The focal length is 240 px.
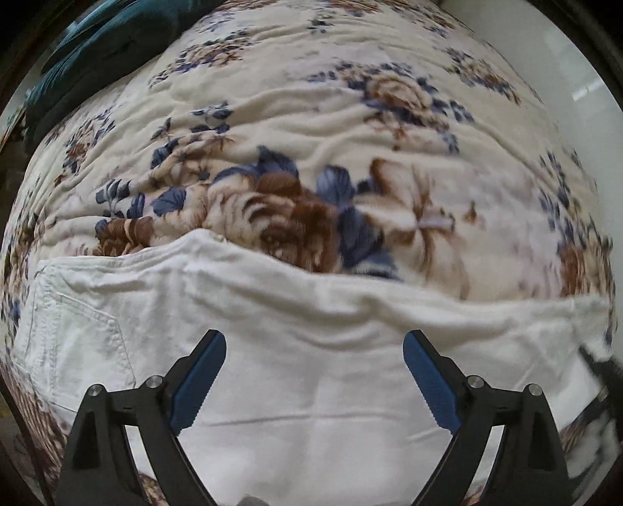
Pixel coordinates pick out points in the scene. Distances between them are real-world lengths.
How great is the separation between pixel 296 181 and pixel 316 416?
0.676ft

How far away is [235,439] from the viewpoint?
164 millimetres

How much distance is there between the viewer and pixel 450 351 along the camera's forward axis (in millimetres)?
179

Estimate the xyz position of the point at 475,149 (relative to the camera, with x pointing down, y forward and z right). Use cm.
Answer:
(-15.1, 23.5, 21.3)

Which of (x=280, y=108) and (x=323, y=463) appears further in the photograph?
(x=280, y=108)

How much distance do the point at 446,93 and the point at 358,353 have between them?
394 millimetres

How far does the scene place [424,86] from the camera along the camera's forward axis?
260mm

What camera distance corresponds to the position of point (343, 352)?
17.4 centimetres

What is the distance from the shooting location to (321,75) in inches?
10.07

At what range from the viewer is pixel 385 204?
8.12 inches

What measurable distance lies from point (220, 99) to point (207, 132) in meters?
0.070

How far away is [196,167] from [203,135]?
48 millimetres

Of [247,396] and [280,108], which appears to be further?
[280,108]

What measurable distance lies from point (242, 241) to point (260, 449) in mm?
186

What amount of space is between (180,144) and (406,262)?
0.911 feet

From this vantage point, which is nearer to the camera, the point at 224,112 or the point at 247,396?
the point at 247,396

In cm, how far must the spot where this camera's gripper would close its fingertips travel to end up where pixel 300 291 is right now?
5.0

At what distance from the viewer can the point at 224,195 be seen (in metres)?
0.210

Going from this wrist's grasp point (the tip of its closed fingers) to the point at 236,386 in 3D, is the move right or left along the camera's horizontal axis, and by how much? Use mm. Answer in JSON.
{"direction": "left", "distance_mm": 63}

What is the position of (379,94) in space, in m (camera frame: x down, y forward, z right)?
(-0.222, 0.249, 0.087)

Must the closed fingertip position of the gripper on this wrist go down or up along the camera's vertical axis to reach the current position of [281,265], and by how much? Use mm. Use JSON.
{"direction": "up", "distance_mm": 34}

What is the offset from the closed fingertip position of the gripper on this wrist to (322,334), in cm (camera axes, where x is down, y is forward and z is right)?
(1.8, 4.4, 0.7)

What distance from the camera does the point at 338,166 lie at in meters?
0.220

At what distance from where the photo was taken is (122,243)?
204 mm

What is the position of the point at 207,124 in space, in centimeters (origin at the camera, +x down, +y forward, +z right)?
(-17.3, 24.1, -13.1)
